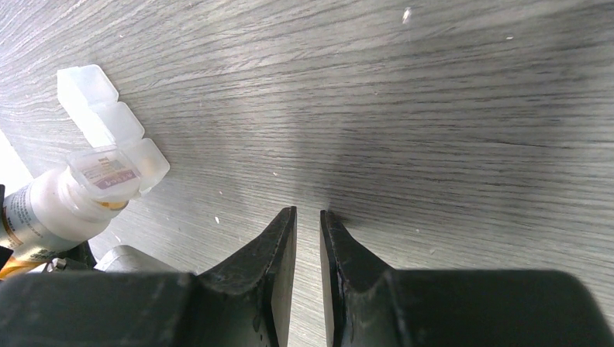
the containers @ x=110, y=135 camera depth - 208mm.
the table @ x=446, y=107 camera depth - 95mm.
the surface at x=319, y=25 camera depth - 108mm.
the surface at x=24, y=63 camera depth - 317mm.
